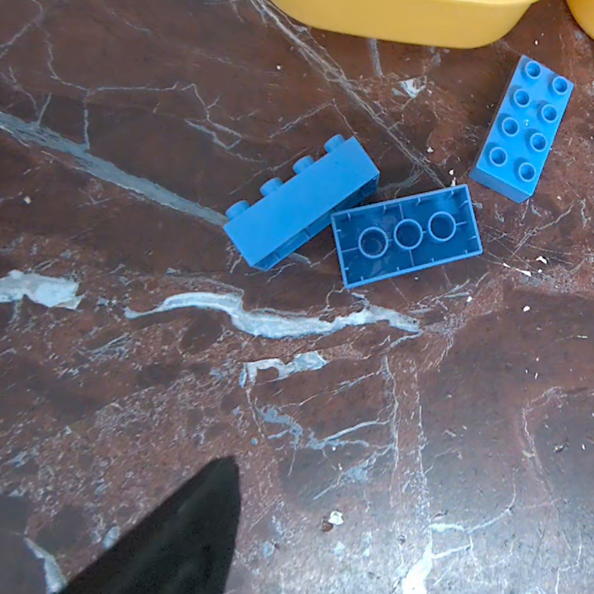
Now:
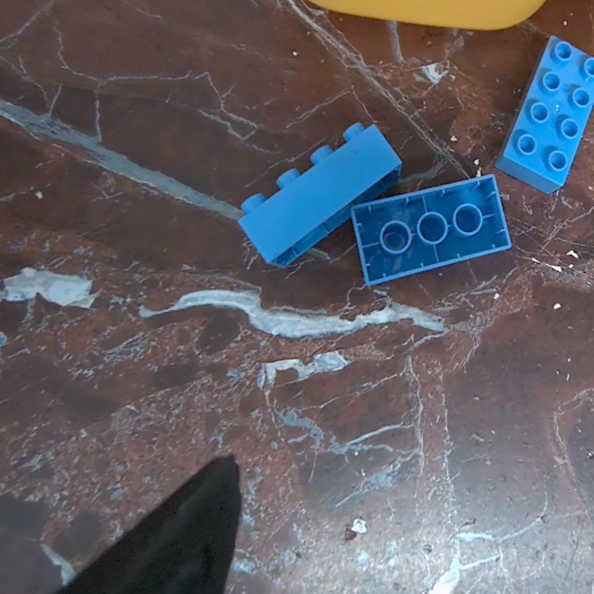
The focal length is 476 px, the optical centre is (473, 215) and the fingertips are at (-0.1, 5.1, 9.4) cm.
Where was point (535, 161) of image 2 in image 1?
[506, 172]
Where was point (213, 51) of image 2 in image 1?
[200, 63]
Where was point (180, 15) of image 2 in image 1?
[168, 29]
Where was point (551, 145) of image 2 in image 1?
[521, 157]
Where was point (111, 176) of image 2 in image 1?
[99, 182]
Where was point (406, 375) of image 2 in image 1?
[382, 374]
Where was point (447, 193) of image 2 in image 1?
[423, 201]
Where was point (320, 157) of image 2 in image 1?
[302, 167]
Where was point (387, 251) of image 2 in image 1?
[365, 255]
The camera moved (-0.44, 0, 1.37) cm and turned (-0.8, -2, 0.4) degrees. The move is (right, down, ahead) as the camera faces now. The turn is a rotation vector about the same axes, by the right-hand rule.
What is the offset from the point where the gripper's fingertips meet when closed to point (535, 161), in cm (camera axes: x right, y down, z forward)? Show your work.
In image 1: (506, 172)
Lens distortion: small, but non-square pixels can throw off triangulation
Estimated depth ~ 22.1 cm
Right of the camera = (x - centre x) * depth / focal length = (535 - 473) * 22.1 / 476 = 2.9 cm
Down from the camera = (y - centre y) * depth / focal length = (161 - 215) * 22.1 / 476 = -2.5 cm
From the fingertips = (right, down, depth) - fingertips = (2.9, -2.5, 22.1) - (-0.1, 5.1, 9.4) = (3.0, -7.6, 12.7) cm
Between the fingers? no
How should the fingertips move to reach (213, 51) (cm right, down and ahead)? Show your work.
In image 1: (200, 63)
Lens distortion: small
Without the rotation = (200, 63) rotated by (0.8, 2, -0.4) degrees = (219, 60)
Parallax in y = 60 - 51 = 9 px, too small to triangulate
Estimated depth ~ 21.8 cm
Right of the camera ~ -11.9 cm
Down from the camera ~ -7.1 cm
From the fingertips = (right, down, depth) - fingertips = (-11.9, -7.1, 21.8) - (-0.1, 5.1, 9.4) = (-11.8, -12.2, 12.4) cm
Between the fingers? no
